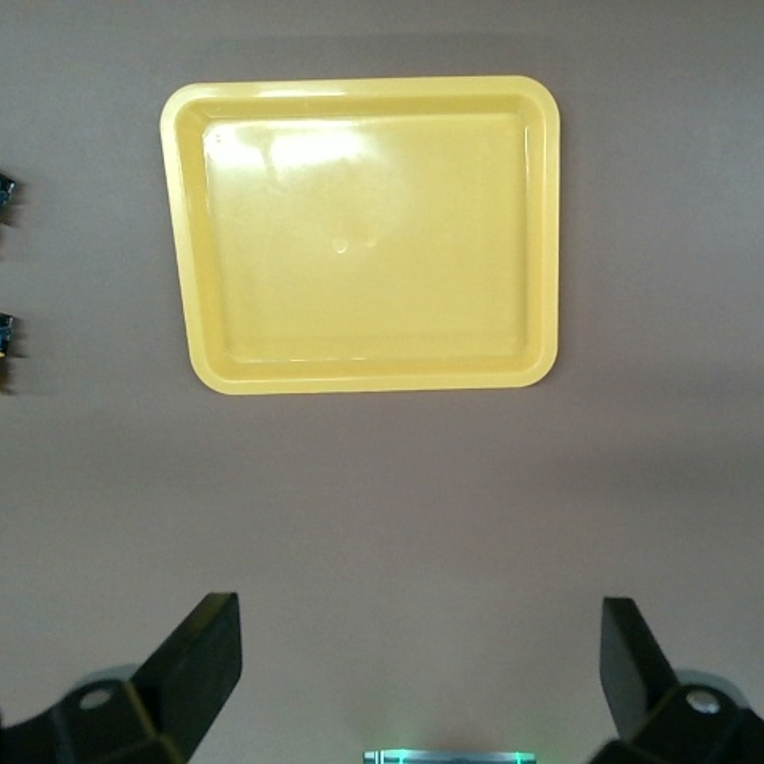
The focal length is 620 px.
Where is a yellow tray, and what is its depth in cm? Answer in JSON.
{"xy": [368, 231], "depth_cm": 55.9}
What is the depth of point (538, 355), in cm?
56.6
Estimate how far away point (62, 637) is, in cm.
65.3
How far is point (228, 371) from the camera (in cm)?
57.1
